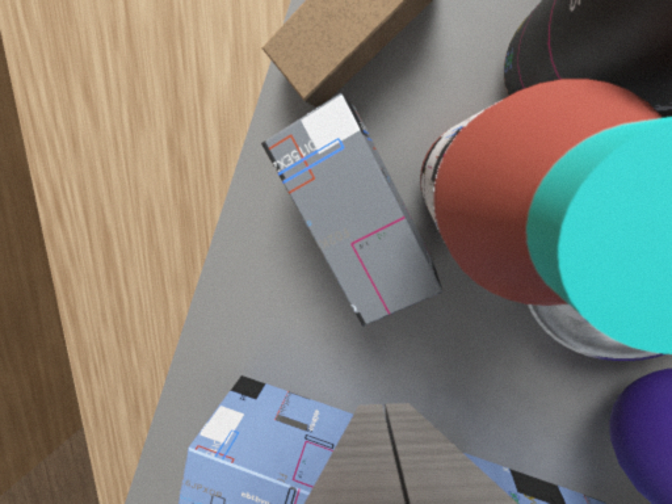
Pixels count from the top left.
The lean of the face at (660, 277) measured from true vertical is 90 degrees.
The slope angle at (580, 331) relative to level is 45 degrees.
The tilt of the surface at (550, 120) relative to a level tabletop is 65 degrees.
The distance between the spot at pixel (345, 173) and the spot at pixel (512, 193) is 86 mm.
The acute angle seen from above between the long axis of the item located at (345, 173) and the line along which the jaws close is 63 degrees.
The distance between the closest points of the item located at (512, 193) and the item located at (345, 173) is 9 mm.
